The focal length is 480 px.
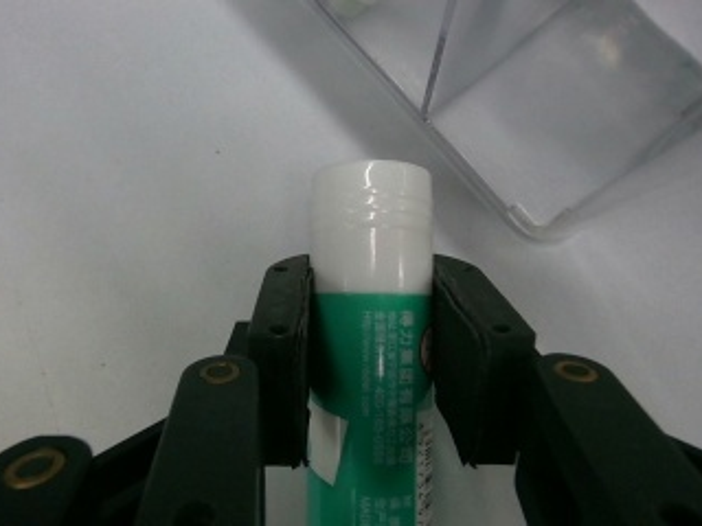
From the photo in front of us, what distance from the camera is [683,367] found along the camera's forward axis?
110mm

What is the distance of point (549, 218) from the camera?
115mm

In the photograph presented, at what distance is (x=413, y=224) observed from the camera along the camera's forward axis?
7.8 cm

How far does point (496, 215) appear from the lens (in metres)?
0.116

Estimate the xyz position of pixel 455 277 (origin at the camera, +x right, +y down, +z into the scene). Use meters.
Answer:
(0.018, 0.003, 0.085)

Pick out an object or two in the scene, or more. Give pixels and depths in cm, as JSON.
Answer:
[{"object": "glue stick", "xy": [374, 286], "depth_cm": 7.5}]

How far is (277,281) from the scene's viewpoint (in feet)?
0.268

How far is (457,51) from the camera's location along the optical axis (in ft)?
0.397

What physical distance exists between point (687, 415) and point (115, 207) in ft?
0.475

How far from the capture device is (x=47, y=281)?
0.391 feet

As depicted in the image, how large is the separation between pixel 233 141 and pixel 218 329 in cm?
4.8

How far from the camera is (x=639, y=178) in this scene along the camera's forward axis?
0.378 ft

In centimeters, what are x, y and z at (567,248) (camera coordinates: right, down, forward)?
(5.1, -0.3, 11.4)

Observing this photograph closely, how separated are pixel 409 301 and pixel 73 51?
4.64 inches

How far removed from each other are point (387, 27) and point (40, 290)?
11.2 centimetres
